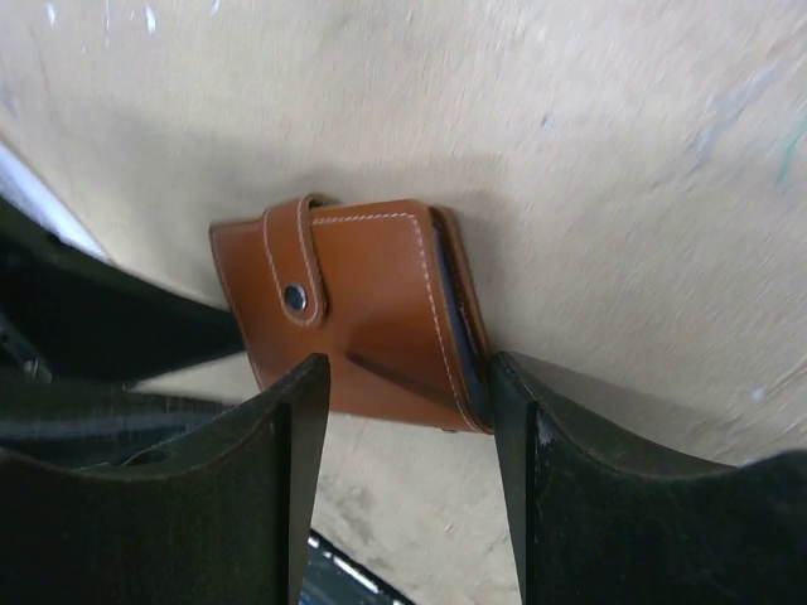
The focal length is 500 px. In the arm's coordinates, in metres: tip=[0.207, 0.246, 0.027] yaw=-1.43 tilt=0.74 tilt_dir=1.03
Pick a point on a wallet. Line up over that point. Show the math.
Wallet: at (366, 284)
Going straight down, the gripper lands at: (408, 361)
Gap right in the picture ≈ -0.010 m
Gap up in the picture ≈ 0.026 m
Picture right, in the arm's axes = (cos(yaw), sin(yaw)) = (cos(-1.43), sin(-1.43)) = (0.140, -0.990)
Picture up, in the arm's axes = (-sin(yaw), cos(yaw)) = (0.990, 0.140)
Move = gap right × picture right + gap up × picture up = -0.010 × (0.140, -0.990) + 0.026 × (0.990, 0.140) = (0.024, 0.014) m
Target = tip + move = (0.207, 0.246) + (0.024, 0.014) = (0.231, 0.260) m
Distance to move = √(0.024² + 0.014²) = 0.028 m
Lined up before the move (within 0.02 m)? 0.028 ≥ 0.02, so no
